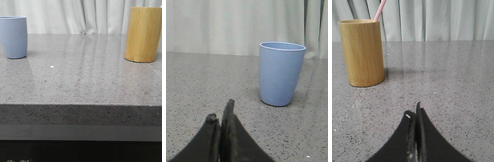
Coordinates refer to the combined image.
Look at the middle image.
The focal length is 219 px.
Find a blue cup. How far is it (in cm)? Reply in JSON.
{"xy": [282, 73], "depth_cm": 36.5}
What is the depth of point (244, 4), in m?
0.741
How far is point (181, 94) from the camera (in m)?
0.432
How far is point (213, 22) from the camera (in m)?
0.762
